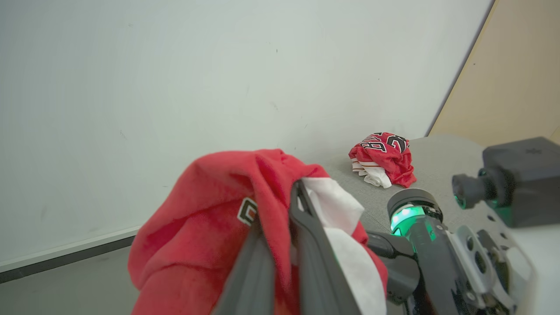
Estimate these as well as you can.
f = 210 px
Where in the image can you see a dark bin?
There isn't a dark bin in this view.
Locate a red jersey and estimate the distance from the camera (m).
(386, 155), 0.504 m
